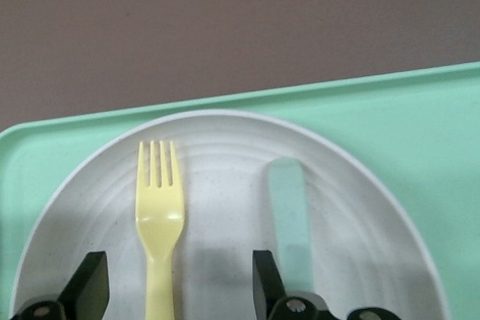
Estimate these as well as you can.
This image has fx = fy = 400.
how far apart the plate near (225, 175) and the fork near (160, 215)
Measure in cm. 4.0
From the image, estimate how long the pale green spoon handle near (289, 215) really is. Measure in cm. 6.1
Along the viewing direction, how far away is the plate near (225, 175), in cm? 20.7
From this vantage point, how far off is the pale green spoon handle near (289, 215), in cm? 18.3
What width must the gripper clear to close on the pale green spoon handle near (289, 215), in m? 0.016
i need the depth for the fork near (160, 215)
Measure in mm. 202
